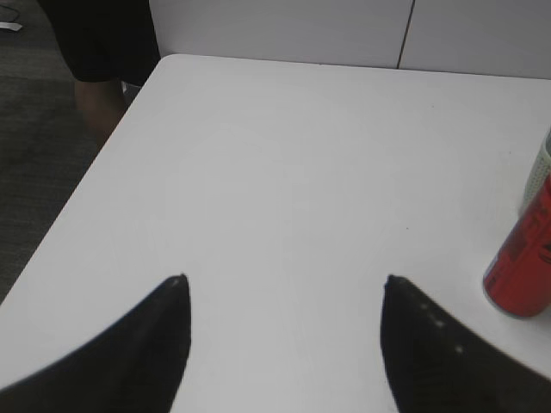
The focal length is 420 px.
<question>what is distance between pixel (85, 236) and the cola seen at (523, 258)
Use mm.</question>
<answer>That's roughly 418 mm.</answer>
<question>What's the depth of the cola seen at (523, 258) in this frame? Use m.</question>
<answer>That's 0.335 m.</answer>
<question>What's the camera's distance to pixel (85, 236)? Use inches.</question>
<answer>Pixel (85, 236) sits about 18.0 in away.</answer>
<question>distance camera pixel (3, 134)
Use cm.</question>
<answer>Roughly 182.0 cm from the viewpoint.</answer>
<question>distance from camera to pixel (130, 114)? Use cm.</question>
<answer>Approximately 61.1 cm.</answer>
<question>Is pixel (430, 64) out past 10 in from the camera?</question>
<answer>yes</answer>
